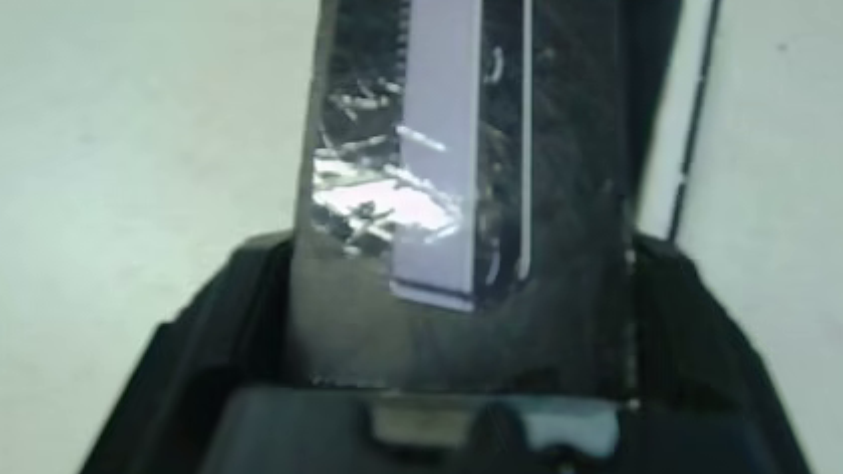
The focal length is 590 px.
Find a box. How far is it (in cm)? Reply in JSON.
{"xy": [460, 266], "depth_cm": 9.4}
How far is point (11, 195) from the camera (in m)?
0.14
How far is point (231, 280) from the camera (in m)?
0.09
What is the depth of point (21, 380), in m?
0.13
